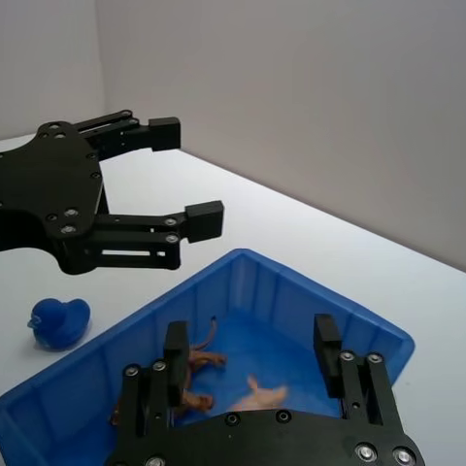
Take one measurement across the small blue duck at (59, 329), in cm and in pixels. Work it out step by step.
Actual size: about 4.5 cm
Edges: (59, 300), (59, 350)
Size in the image = 350 - 300 = 50 px
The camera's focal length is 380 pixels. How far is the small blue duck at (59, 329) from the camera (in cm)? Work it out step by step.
Depth = focal length * actual size / size in the image = 380 * 4.5 / 50 = 34.2 cm
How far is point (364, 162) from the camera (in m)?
0.525
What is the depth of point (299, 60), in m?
0.525
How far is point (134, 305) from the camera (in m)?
0.396
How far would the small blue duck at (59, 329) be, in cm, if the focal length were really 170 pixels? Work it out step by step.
Depth = focal length * actual size / size in the image = 170 * 4.5 / 50 = 15.3 cm
